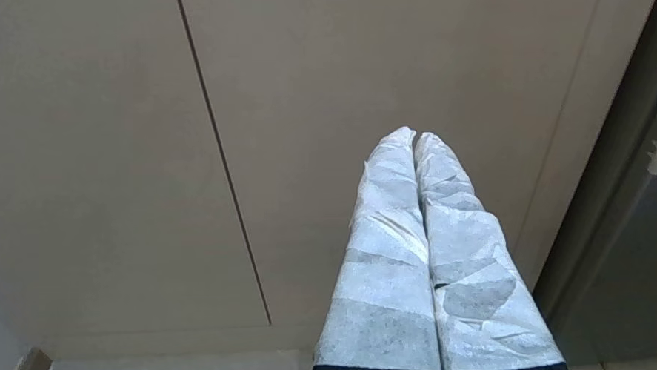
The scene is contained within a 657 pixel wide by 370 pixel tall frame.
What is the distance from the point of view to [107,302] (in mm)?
917

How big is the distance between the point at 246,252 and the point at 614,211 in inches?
22.55

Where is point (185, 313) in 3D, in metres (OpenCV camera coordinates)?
(-0.271, 0.244, 0.952)

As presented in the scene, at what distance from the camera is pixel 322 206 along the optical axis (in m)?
0.738

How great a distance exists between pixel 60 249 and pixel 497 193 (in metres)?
0.691

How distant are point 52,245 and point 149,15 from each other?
17.87 inches

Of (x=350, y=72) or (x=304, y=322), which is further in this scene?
(x=304, y=322)

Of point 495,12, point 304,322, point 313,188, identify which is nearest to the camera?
point 495,12

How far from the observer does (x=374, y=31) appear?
53.1 centimetres

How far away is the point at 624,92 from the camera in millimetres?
609

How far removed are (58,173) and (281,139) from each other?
12.06 inches

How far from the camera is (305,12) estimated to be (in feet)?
1.690

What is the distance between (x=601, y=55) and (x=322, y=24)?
33.8 centimetres

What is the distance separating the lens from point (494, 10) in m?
0.513

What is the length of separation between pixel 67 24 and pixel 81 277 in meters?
0.486

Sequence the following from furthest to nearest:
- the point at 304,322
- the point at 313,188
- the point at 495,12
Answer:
the point at 304,322 → the point at 313,188 → the point at 495,12

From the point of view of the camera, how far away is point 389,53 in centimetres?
55.1

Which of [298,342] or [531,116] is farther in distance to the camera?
[298,342]

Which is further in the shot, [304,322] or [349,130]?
[304,322]

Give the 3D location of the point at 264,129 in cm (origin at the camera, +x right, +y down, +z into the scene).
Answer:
(-8.1, -7.2, 62.9)

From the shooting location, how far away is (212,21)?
52.2 centimetres

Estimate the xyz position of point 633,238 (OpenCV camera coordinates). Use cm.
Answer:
(44.6, 7.8, 66.7)

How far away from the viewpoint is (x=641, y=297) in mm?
788
